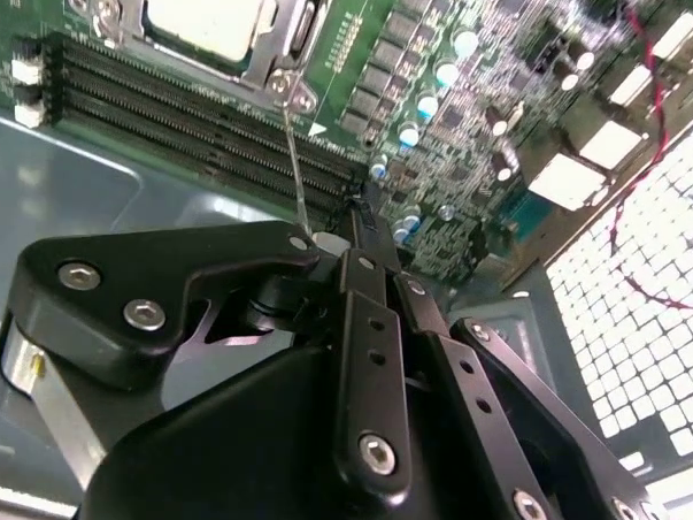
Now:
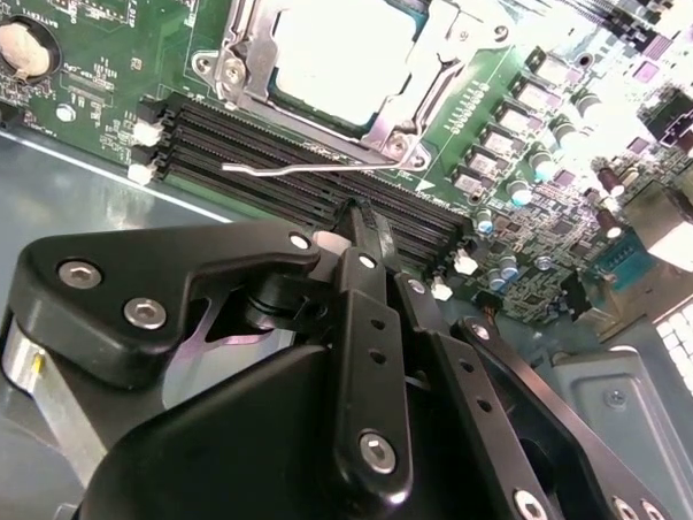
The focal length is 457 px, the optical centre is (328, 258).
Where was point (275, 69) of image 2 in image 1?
[145, 2]
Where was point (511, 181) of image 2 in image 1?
[401, 122]
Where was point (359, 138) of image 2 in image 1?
[239, 76]
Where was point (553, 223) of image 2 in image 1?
[450, 169]
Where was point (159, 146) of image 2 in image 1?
[41, 85]
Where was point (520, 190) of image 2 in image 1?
[406, 130]
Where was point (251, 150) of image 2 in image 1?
[138, 91]
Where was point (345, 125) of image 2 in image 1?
[225, 63]
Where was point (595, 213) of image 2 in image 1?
[490, 157]
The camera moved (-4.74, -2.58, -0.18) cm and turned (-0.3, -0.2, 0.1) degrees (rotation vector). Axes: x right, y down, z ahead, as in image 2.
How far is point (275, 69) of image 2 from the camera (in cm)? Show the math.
Match in image 1: (145, 2)
Lens distortion: small
Corrected for the turn = (145, 2) rotated by (0.3, 0.2, -0.1) degrees = (146, 0)
Disparity in x = 146 - 275 = -129 px
Pixels from centre = 146 - 328 = -182 px
Depth = (focal length * move right - pixels from centre * move ahead) / disparity = (457 * (-4.74) - (-182) * (-0.18)) / (-129) = (-2166.18 - 32.76) / (-129) = -2198.94 / (-129) = 17.0 cm
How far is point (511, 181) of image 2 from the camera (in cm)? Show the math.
Match in image 1: (401, 122)
Lens distortion: small
Corrected for the turn = (401, 122) rotated by (0.3, 0.2, -0.1) degrees = (403, 119)
Disparity in x = 403 - 511 = -108 px
Pixels from centre = 403 - 328 = 75 px
Depth = (focal length * move right - pixels from centre * move ahead) / disparity = (457 * (-4.74) - 75 * (-0.18)) / (-108) = (-2166.18 - (-13.5)) / (-108) = -2152.68 / (-108) = 19.9 cm
